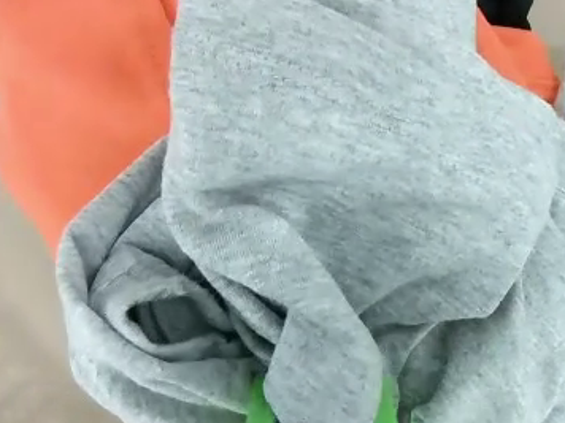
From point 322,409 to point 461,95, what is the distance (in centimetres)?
7.6

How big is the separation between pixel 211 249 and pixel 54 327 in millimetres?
206

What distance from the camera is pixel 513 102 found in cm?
12.7

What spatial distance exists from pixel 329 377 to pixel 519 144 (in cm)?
7.0

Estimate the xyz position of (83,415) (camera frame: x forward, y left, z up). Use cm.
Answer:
(30.0, 11.5, -11.6)

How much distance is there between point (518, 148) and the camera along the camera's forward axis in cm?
12.7

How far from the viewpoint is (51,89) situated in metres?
0.182

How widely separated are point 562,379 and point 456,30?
3.94 inches

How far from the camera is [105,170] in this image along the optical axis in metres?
0.184

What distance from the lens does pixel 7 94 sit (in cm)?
19.0

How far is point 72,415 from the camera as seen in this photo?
0.301m

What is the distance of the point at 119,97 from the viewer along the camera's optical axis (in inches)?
7.07

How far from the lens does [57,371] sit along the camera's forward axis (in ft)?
0.969

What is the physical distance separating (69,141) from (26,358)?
0.559 ft

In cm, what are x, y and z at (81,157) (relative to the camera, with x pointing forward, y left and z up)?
(18.4, 6.7, 1.8)

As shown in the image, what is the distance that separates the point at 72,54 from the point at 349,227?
115 millimetres

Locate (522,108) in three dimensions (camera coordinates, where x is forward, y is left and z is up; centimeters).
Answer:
(12.8, -5.7, 2.5)

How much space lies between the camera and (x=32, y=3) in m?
0.185
